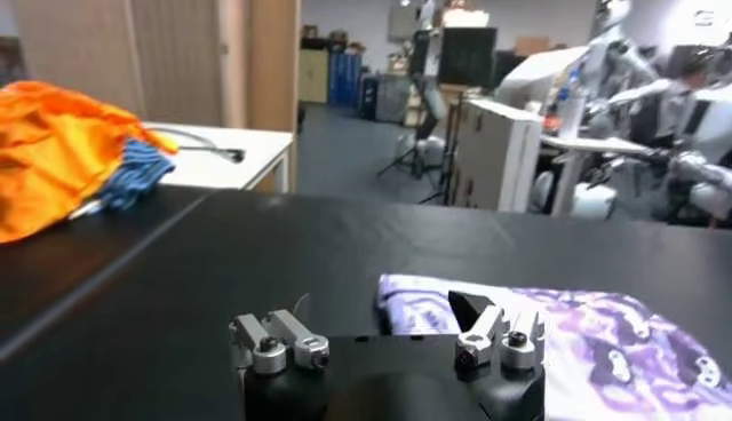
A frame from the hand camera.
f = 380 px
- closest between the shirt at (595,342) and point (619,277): the shirt at (595,342)
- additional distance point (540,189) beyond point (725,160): 132cm
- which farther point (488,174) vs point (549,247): point (488,174)
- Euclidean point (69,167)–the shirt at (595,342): 72cm
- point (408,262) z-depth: 52cm
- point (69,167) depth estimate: 57cm
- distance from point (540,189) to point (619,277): 268cm
